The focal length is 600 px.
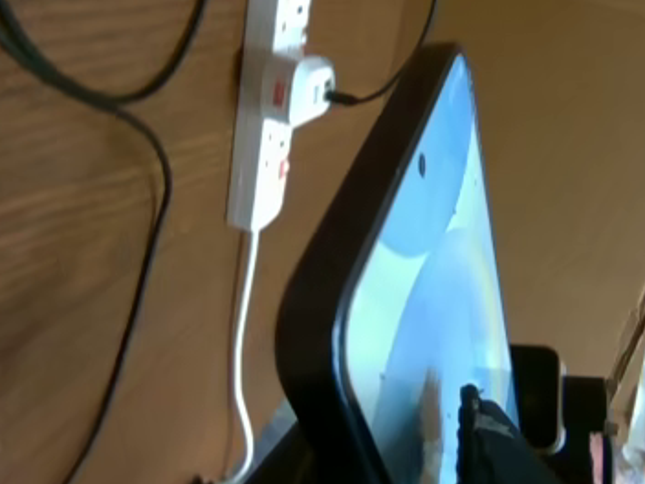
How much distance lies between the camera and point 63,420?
0.398 m

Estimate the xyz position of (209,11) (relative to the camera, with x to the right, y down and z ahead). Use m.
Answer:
(-0.072, -0.150, 0.395)

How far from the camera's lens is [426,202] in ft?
0.302

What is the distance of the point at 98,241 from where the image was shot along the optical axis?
37.2 cm

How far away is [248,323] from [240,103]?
0.246 m

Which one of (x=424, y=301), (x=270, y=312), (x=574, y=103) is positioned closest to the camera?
(x=424, y=301)

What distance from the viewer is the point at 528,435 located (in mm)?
238

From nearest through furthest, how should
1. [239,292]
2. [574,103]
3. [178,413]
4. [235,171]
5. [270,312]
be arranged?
[235,171], [178,413], [239,292], [270,312], [574,103]

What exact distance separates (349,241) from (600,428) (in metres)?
0.209

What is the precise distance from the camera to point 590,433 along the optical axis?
233 millimetres

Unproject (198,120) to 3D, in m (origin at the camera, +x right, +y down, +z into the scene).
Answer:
(-0.084, -0.085, 0.425)

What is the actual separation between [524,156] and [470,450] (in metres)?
0.746

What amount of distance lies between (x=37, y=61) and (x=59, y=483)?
0.272 metres

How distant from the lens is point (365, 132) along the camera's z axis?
789mm

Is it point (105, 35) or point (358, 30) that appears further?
point (358, 30)

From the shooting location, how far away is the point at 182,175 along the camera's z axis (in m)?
0.429

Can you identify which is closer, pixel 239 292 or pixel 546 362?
pixel 546 362

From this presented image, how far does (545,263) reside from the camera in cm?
80.7

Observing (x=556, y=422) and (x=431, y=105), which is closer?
(x=431, y=105)

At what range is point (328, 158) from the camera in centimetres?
69.1

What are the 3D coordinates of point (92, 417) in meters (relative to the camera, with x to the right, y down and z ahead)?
(-0.150, 0.115, 0.426)

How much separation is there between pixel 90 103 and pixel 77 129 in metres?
0.015

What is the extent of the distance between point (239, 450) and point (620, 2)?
0.698 m
